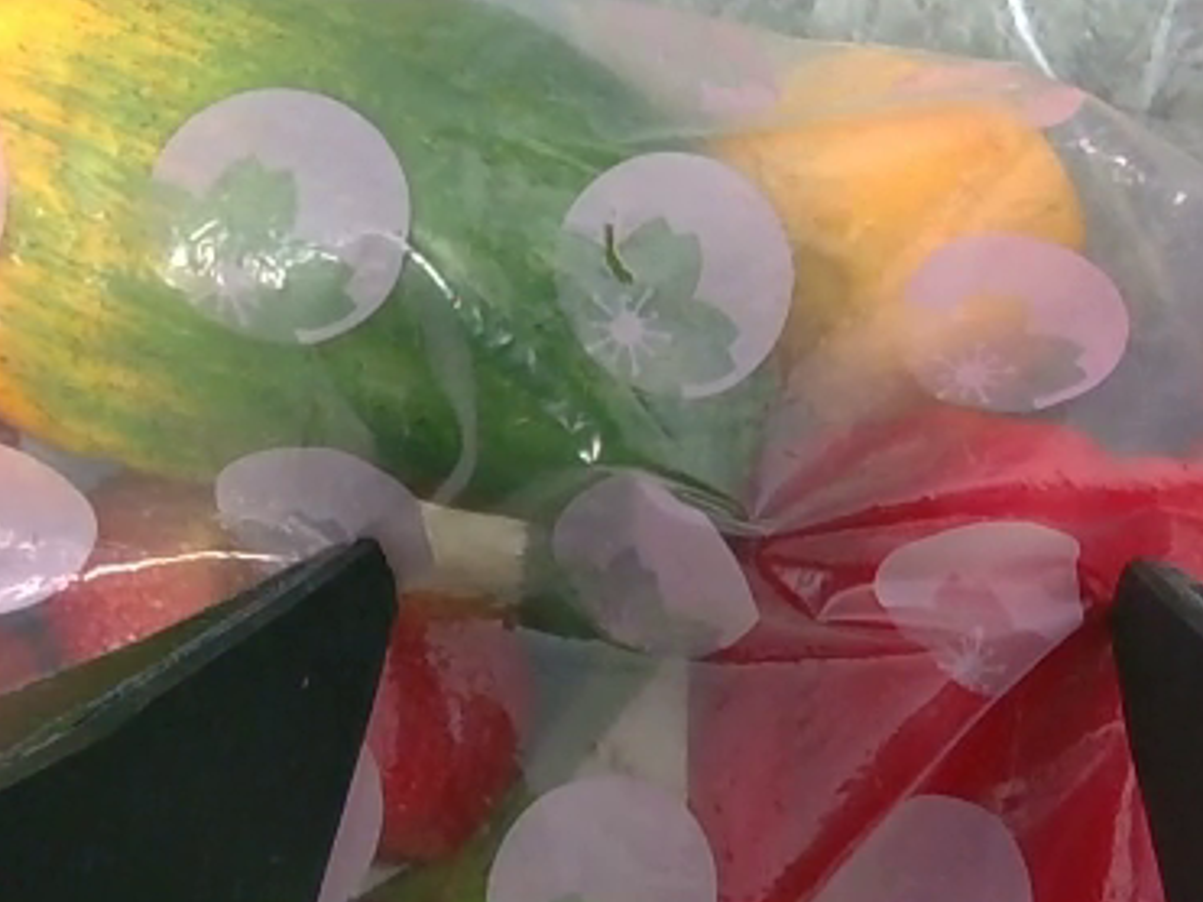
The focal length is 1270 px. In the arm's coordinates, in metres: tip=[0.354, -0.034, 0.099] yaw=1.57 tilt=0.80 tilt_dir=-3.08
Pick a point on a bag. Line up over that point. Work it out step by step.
Bag: at (760, 384)
Where the gripper would land: (746, 584)
Offset right in the image: about 0.001 m
Offset up in the image: about 0.023 m
Image right, in the arm's axes = (cos(yaw), sin(yaw)) = (cos(1.57), sin(1.57)) = (0.001, 1.000)
Image up, in the arm's axes = (-sin(yaw), cos(yaw)) = (-1.000, 0.001)
Move = offset right * image right + offset up * image up = 0.001 * (0.001, 1.000) + 0.023 * (-1.000, 0.001) = (-0.023, 0.001) m
New position = tip + move = (0.354, -0.034) + (-0.023, 0.001) = (0.331, -0.033) m
Distance to move = sqrt((-0.023)^2 + 0.001^2) = 0.023 m
Lined up to begin with (within 0.02 m)? 0.023 >= 0.02, so no
